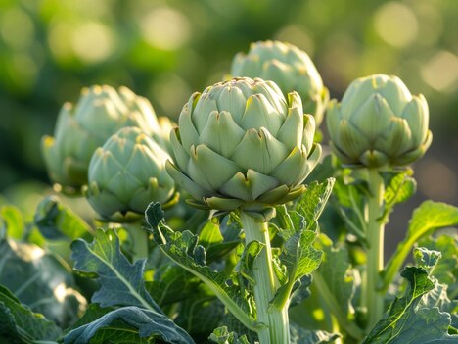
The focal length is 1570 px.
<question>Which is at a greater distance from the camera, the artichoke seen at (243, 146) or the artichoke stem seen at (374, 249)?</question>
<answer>artichoke stem</answer>
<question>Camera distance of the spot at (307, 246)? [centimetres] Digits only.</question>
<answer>107</answer>
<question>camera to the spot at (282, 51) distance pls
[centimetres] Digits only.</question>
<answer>129</answer>
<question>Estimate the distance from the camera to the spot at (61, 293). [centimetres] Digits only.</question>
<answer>129</answer>
